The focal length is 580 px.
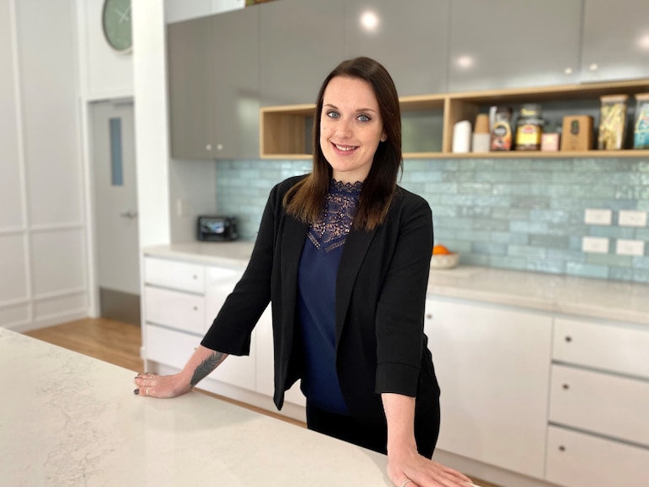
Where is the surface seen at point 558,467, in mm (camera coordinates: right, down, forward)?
(977, 931, 2430)

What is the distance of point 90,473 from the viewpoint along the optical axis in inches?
40.1

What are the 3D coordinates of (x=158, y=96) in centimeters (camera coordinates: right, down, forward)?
(-116, -103, 406)

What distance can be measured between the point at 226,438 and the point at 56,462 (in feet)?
1.01

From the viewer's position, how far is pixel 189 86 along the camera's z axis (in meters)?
3.94

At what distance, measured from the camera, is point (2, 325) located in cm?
468

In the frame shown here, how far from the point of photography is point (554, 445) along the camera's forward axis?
2.43 metres

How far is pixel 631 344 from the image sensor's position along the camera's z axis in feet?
7.31

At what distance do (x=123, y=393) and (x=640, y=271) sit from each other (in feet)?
8.04

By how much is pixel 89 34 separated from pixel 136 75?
1.24 m

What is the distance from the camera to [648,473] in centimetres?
223

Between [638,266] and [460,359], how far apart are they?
993mm

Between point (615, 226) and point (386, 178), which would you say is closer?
point (386, 178)

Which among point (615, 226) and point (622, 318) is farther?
point (615, 226)

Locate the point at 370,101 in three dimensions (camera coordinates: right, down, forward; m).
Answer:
(0.10, -0.31, 1.26)

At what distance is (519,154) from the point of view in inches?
107

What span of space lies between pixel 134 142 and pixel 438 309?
3.33 metres

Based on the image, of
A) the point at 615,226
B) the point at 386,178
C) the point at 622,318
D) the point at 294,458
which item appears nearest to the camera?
the point at 294,458

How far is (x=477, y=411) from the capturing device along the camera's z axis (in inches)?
103

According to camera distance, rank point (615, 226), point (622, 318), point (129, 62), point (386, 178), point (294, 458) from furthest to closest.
point (129, 62) > point (615, 226) > point (622, 318) > point (386, 178) > point (294, 458)

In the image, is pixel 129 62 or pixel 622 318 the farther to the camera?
pixel 129 62

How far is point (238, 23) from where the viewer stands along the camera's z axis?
365 centimetres

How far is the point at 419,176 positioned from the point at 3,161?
3373 mm
